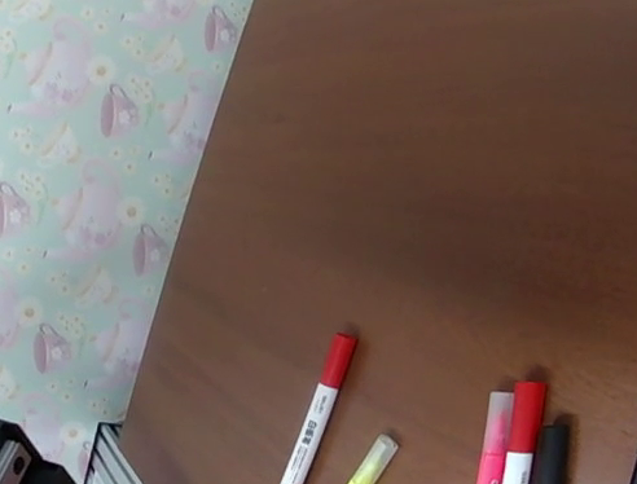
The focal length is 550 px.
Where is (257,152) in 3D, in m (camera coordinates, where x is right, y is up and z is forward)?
(-0.063, 0.093, 0.561)

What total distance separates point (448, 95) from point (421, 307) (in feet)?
0.50

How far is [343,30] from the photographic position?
498 millimetres

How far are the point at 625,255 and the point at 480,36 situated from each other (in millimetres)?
195

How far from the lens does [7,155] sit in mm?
566

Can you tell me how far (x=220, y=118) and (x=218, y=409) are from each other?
34.5 centimetres

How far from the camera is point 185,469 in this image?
20.07 inches

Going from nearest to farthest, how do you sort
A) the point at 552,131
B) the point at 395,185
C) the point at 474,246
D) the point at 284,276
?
the point at 552,131, the point at 474,246, the point at 395,185, the point at 284,276

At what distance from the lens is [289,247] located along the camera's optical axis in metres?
0.48

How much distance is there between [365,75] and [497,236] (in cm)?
20.5

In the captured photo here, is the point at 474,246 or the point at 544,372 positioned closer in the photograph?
the point at 544,372

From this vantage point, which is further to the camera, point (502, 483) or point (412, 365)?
point (412, 365)

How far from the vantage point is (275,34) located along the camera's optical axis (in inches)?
23.60

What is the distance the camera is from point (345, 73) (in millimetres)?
479

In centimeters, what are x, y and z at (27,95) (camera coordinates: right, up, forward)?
(-34.3, 17.7, 56.9)

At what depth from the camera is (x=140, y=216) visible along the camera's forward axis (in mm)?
684

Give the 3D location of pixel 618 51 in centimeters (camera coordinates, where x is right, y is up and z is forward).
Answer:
(18.7, 11.3, 27.6)

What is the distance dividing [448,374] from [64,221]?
0.51 meters

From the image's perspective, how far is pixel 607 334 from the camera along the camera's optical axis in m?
0.25

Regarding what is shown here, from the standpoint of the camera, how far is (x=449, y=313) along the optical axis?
0.34 metres

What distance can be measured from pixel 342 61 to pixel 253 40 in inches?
7.88

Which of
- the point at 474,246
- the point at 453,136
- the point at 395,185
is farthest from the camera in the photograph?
the point at 395,185

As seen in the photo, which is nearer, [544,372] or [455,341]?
[544,372]
